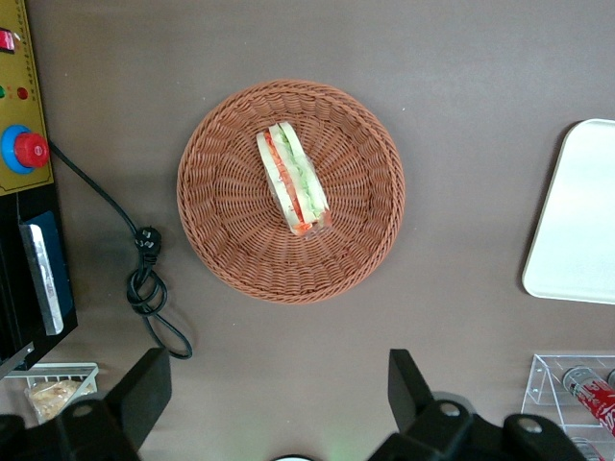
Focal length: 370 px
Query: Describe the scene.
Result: A wrapped sandwich sits in a round wicker basket on a grey surface. A yellow and black unit with a red button and a dark cable is on the left, and a pale tray is on the right. Black gripper parts, a white wire basket and a clear container holding a red can are along the bottom.
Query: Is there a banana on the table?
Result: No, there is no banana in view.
Query: Checking: how far is the sandwich located at column 293, row 181 from my camera right now?
Result: about 430 millimetres
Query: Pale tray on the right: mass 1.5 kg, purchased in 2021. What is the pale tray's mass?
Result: 1.5 kg
Query: Estimate depth: the basket located at column 222, row 240.
Result: about 530 millimetres
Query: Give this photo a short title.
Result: Robot gripper above a sandwich in a basket
Query: How far away does the tray located at column 580, row 220 sit from the point where this was shot?
Result: about 541 millimetres
Query: Measure the straight-line distance from the basket located at column 222, row 240 to the tray located at column 580, row 220.
Result: about 521 millimetres
